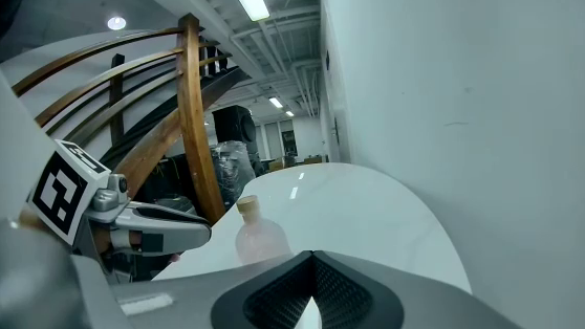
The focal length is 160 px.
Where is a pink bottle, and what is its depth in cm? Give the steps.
Location: (256, 234)
Opposite edges: (250, 194), (265, 259)
Apparent size = sqrt((265 - 250)^2 + (259 - 194)^2) = 67 px
Physical size: about 8.6 cm
Depth = focal length * physical size / apparent size = 160 * 8.6 / 67 = 20.5 cm
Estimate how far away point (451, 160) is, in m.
0.231
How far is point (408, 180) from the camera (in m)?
0.398
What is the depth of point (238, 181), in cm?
163.6
